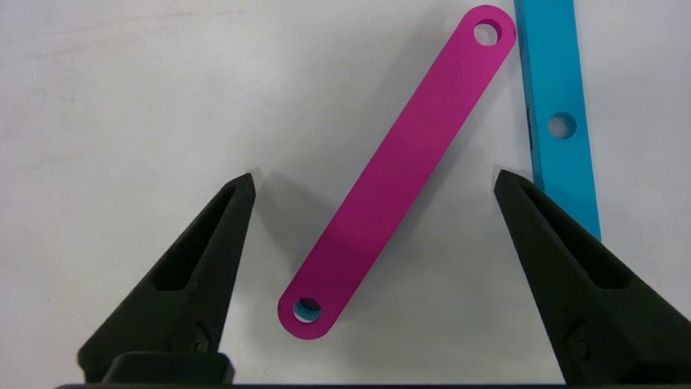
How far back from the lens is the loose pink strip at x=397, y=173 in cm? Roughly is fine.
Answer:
Roughly 12 cm
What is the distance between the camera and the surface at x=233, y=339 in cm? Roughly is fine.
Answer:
Roughly 13 cm
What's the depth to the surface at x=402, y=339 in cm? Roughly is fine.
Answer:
Roughly 13 cm
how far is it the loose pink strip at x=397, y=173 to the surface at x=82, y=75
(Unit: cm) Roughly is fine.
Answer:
Roughly 13 cm
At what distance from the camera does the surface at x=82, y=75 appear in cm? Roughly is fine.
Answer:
Roughly 14 cm
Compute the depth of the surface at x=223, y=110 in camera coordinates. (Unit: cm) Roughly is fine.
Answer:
Roughly 13 cm
